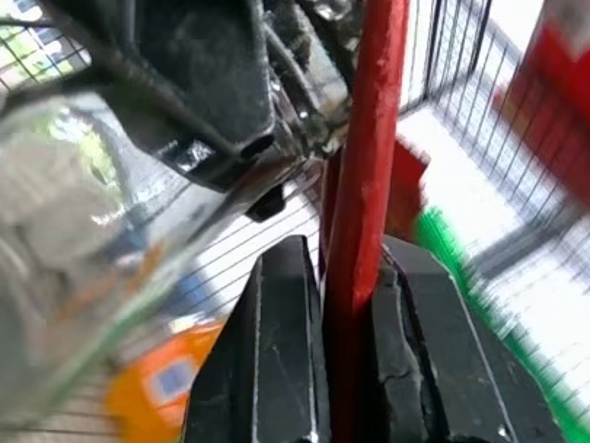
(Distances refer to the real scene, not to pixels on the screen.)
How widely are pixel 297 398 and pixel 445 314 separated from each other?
0.021 m

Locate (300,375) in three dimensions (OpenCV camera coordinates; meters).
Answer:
(0.001, 0.017, 0.063)

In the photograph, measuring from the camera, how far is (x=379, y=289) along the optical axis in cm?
7.2

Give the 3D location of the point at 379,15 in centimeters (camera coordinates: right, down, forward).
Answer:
(1.1, -2.7, 7.3)

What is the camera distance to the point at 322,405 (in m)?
0.061

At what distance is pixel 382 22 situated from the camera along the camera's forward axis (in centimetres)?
7.3

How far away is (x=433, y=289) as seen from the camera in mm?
73

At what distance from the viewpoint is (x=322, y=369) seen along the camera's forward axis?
65 millimetres

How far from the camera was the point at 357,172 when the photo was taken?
2.68 inches

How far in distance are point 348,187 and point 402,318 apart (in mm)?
17

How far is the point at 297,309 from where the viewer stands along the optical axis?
0.232 feet

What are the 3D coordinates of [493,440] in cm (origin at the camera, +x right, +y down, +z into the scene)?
(1.9, 2.2, 5.8)

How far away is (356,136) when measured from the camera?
0.225ft

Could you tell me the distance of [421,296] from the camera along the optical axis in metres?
0.071
